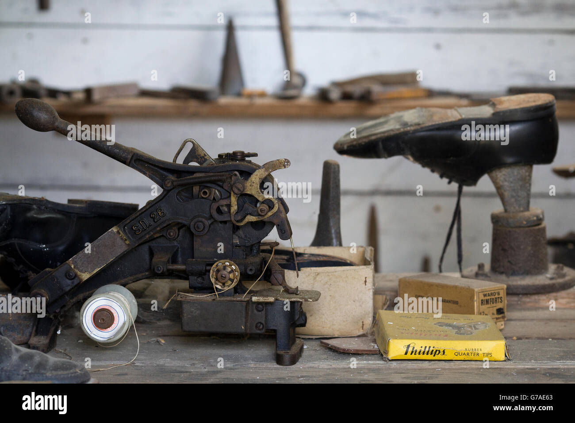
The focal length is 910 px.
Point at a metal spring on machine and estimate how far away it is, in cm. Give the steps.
Position in the image: (200, 179)
Opposite edges: (172, 183), (231, 176)
Span in pixels = sqrt((231 - 172)**2 + (183 - 176)**2) = 59 px
Real span ~ 6.1 cm
Depth = focal length * real span / span in pixels = 910 * 6.1 / 59 = 94.1 cm
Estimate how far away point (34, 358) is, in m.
0.836
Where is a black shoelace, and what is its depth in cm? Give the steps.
Position in the image: (450, 231)
Opposite edges: (440, 272), (461, 185)
Span in pixels = sqrt((461 - 440)**2 + (272 - 185)**2) = 89 px
Real span ~ 12.2 cm
Depth = focal length * real span / span in pixels = 910 * 12.2 / 89 = 124.7 cm
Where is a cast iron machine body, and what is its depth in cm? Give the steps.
Position in the image: (185, 243)
Opposite edges: (20, 119), (316, 292)
Span in pixels = sqrt((316 - 20)**2 + (292 - 119)**2) = 343 px
Real span ~ 35.7 cm
Depth = focal length * real span / span in pixels = 910 * 35.7 / 343 = 94.7 cm
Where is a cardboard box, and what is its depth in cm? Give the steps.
Position in the image: (439, 336)
Opposite edges: (375, 331), (505, 341)
Span in pixels = sqrt((505 - 375)**2 + (341 - 331)**2) = 130 px
Real span ~ 13.1 cm
Depth = focal length * real span / span in pixels = 910 * 13.1 / 130 = 91.7 cm
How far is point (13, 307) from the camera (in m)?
0.966
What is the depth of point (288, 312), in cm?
92.6
